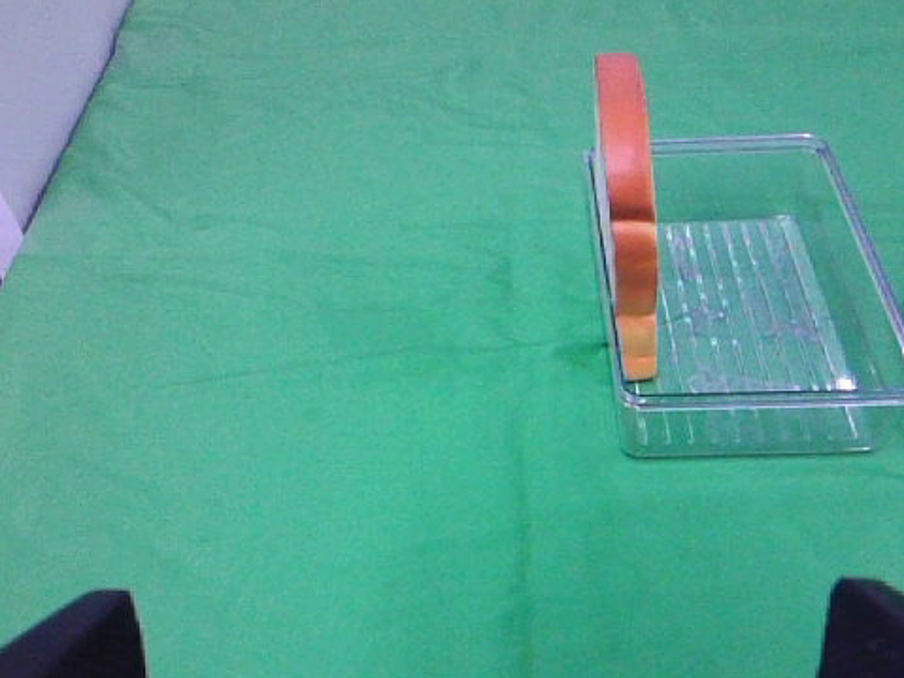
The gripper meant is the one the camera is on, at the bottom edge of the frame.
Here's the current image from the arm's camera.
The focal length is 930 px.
For the fingers to point right at the slice at (623, 129), the wrist-cam view says move up.
To be level with the slice at (623, 129), the gripper must still advance 31.1 cm.
In the photo, the slice at (623, 129) is found to the right of the gripper.
